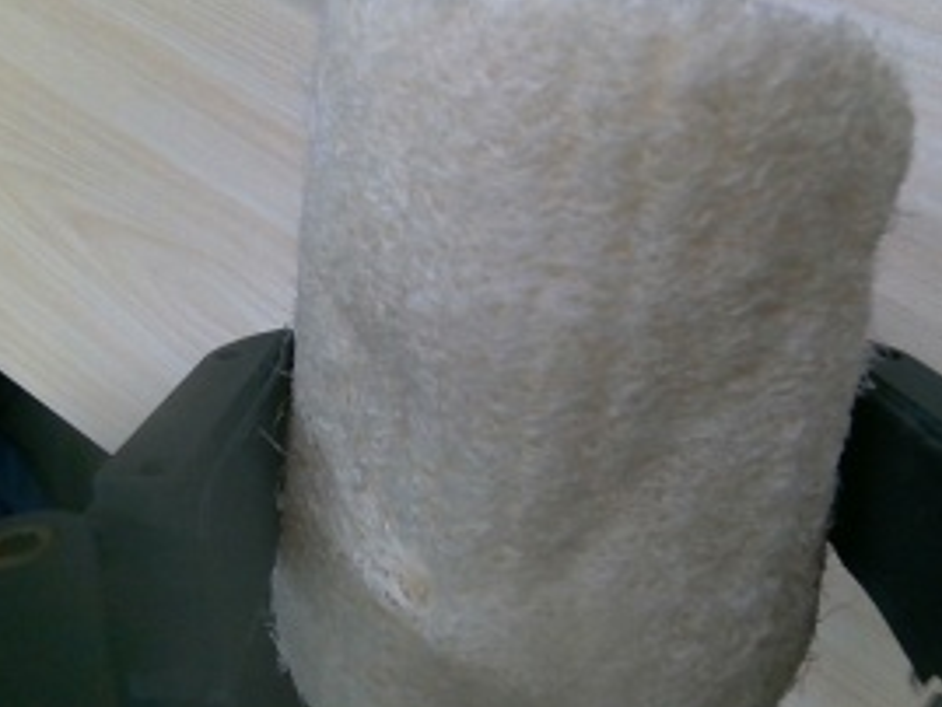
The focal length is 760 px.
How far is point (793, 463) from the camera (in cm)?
6.9
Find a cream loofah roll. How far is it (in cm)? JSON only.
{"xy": [611, 155], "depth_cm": 5.7}
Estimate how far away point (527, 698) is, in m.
0.07
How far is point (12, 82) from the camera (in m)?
0.26
